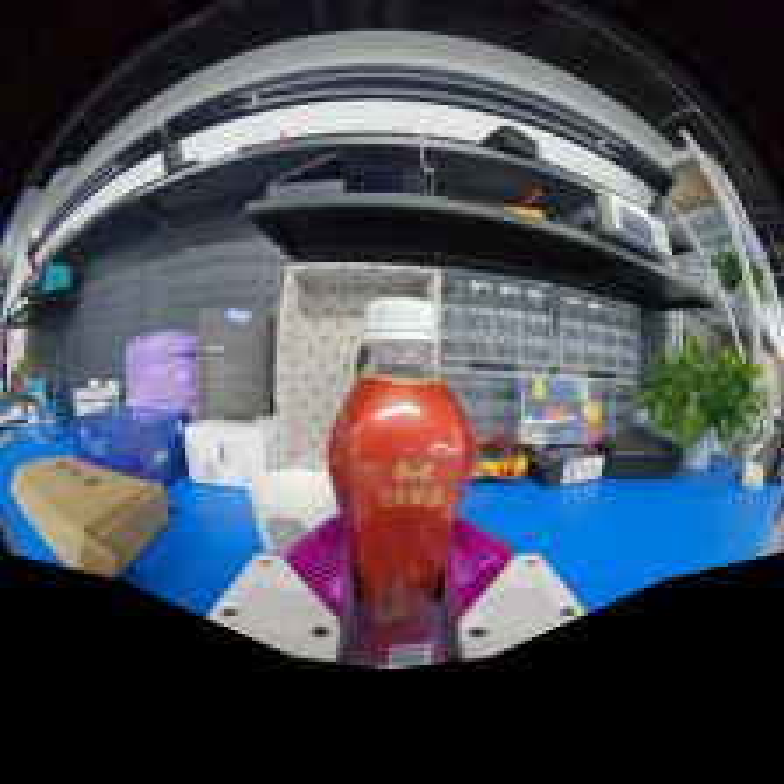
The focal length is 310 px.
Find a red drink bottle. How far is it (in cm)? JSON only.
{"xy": [400, 446], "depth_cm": 8.0}
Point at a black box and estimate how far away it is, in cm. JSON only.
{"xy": [551, 467], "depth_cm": 45.6}
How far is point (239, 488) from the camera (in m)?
0.415
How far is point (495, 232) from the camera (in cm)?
47.7
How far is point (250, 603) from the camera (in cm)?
6.3
